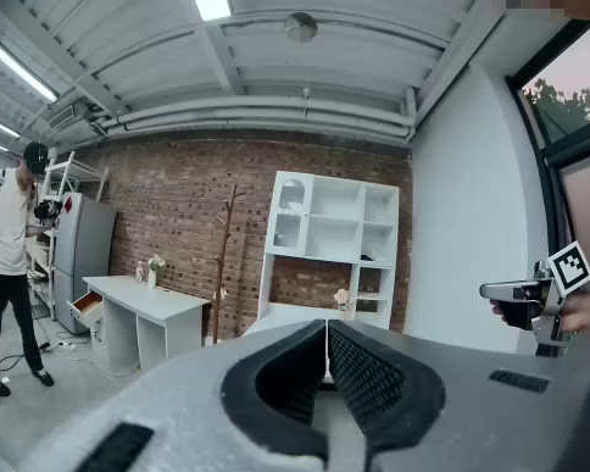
I want to know how far the surface at (435, 172) is from the camera.
a. 1.26 meters
b. 0.64 meters

a

Need the camera-distance difference: the surface at (200, 210) minus the surface at (341, 65).
a. 0.28 meters
b. 0.07 meters
c. 0.15 meters
d. 0.56 meters

d

Depth reading at the surface at (238, 78)?
a. 0.84 meters
b. 4.73 meters
c. 2.66 meters
d. 1.49 meters

d

